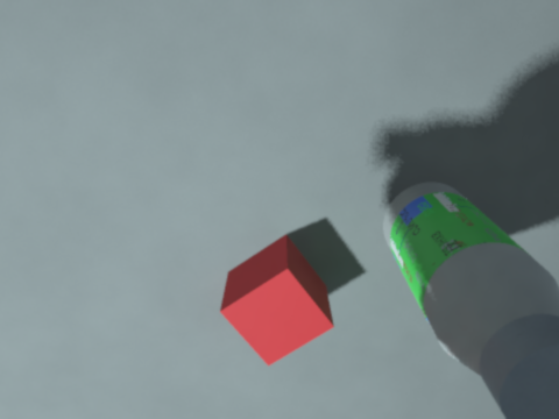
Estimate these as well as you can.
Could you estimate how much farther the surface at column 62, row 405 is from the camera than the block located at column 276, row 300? 6.5 cm
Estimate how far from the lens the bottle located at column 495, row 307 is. 13.4 cm
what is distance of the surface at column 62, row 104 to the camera 20.5 cm
